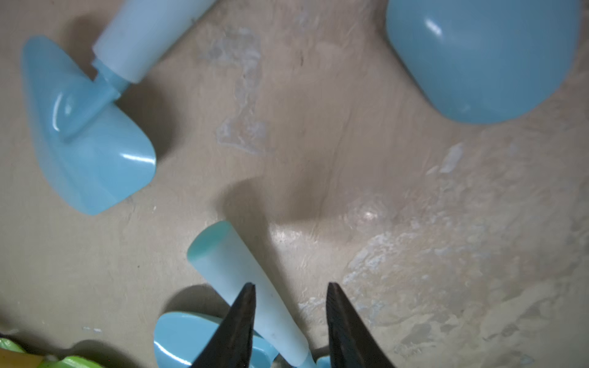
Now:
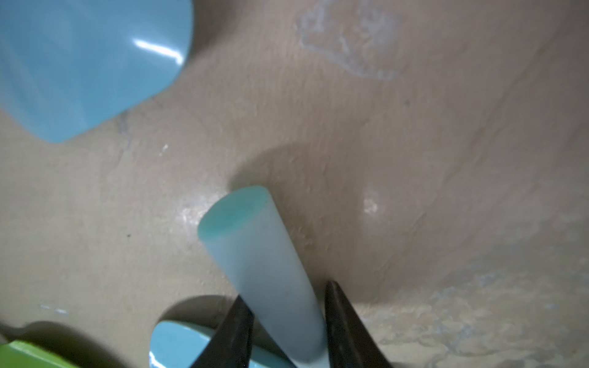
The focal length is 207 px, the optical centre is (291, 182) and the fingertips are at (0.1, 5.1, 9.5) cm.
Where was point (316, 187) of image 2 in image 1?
[247, 218]
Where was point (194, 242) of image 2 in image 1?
[179, 265]
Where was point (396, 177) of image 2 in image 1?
[292, 204]
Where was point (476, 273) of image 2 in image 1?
[365, 259]
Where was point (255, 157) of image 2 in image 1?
[207, 205]
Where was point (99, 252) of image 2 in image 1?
[120, 281]
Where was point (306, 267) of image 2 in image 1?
[263, 268]
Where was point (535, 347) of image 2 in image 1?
[431, 310]
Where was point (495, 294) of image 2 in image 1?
[384, 272]
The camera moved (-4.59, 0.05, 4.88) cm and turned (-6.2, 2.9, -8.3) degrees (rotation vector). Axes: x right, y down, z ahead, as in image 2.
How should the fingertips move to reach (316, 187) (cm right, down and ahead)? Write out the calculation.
In image 1: (247, 218)
Lens distortion: small
Without the rotation = (247, 218) rotated by (6.2, -2.9, 8.3) degrees = (233, 188)
Parallax in x = 233 − 316 = -83 px
Pixels from centre = 233 − 291 = -58 px
Depth = (focal length × move right − pixels from centre × move ahead) ÷ parallax = (207 × (-4.59) − (-58) × 4.88) ÷ (-83) = (-950.13 − (-283.04)) ÷ (-83) = -667.09 ÷ (-83) = 8.0 cm
Right of the camera = (x − centre x) × depth ÷ focal length = (316 − 291) × 8.0 ÷ 207 = 1.0 cm
Down from the camera = (y − centre y) × depth ÷ focal length = (187 − 182) × 8.0 ÷ 207 = 0.2 cm
From the fingertips = (right, down, depth) − fingertips = (1.0, 0.2, 8.0) − (0.1, 5.1, 9.5) = (0.9, -4.9, -1.5) cm
Between the fingers? no
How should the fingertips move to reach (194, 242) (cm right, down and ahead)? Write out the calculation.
In image 1: (179, 265)
Lens distortion: small
Without the rotation = (179, 265) rotated by (6.2, -2.9, 8.3) degrees = (160, 225)
Parallax in x = 160 − 194 = -34 px
Pixels from centre = 160 − 291 = -131 px
Depth = (focal length × move right − pixels from centre × move ahead) ÷ parallax = (207 × (-4.59) − (-131) × 4.88) ÷ (-34) = (-950.13 − (-639.28)) ÷ (-34) = -310.85 ÷ (-34) = 9.1 cm
Right of the camera ≈ -4.3 cm
Down from the camera ≈ 2.5 cm
From the fingertips = (right, down, depth) − fingertips = (-4.3, 2.5, 9.1) − (0.1, 5.1, 9.5) = (-4.4, -2.6, -0.4) cm
Between the fingers? no
